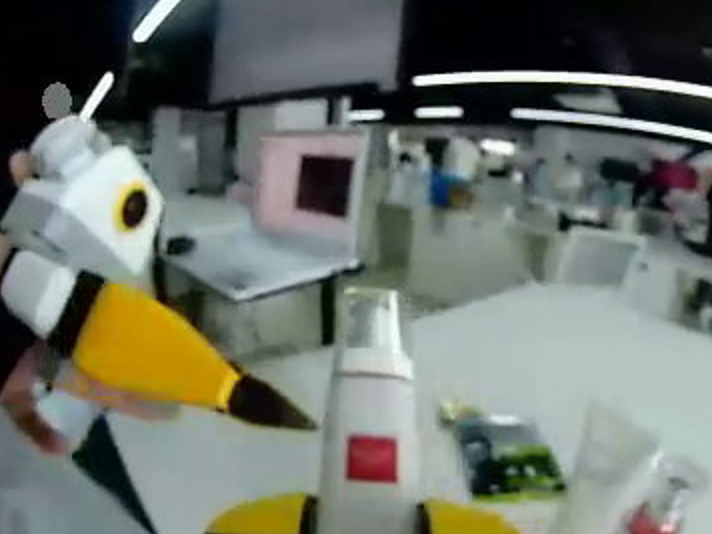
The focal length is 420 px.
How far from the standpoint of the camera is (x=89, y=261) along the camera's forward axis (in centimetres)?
17.1

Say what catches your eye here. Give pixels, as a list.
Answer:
- clear pump bottle (365,405)

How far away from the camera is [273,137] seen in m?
0.910

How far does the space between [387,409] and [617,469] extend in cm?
19.0

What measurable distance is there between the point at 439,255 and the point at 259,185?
2279 millimetres

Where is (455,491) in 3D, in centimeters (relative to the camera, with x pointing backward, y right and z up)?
(-38.8, 10.2, -23.1)

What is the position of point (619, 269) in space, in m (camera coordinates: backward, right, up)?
(-1.729, 1.235, 0.013)

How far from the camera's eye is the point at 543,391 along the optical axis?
591mm

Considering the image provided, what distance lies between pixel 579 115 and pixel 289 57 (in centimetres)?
479.7

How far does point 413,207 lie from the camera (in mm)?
3248

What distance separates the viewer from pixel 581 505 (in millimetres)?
220

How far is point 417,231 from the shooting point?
125.90 inches

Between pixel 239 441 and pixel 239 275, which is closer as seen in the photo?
pixel 239 441

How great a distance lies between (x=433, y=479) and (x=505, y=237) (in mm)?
2468

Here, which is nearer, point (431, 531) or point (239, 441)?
point (431, 531)

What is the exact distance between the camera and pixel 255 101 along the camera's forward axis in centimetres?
80.6

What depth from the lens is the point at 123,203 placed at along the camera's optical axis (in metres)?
0.183

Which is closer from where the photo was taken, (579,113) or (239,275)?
(239,275)
